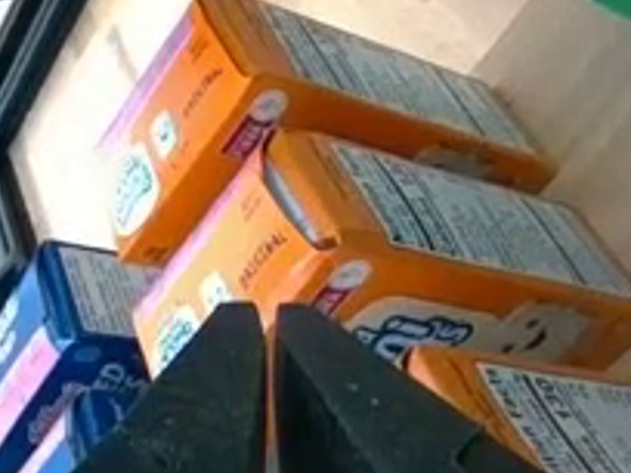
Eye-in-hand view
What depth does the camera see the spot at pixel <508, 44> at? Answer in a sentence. Seen from the camera, the spot at pixel <508, 44> lies at a depth of 345 mm.
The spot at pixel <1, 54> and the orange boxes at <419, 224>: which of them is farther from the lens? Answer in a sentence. Between the spot at pixel <1, 54> and the orange boxes at <419, 224>, the greater distance from the camera belongs to the spot at pixel <1, 54>.
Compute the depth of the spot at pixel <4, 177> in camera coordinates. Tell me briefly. The depth of the spot at pixel <4, 177> is 727 mm.
